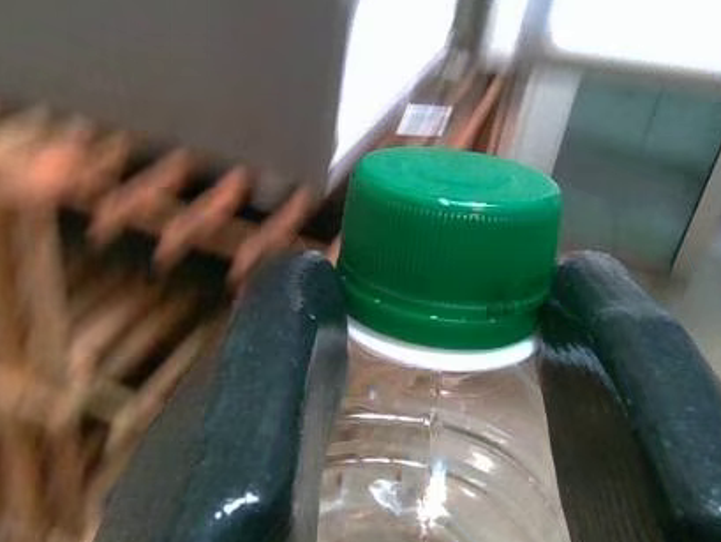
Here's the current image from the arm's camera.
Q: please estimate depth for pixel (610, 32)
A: 712 mm
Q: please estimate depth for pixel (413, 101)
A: 624 mm
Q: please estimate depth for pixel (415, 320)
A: 88 mm
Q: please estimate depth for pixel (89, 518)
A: 602 mm
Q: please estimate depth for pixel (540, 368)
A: 92 mm
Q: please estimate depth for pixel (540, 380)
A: 92 mm
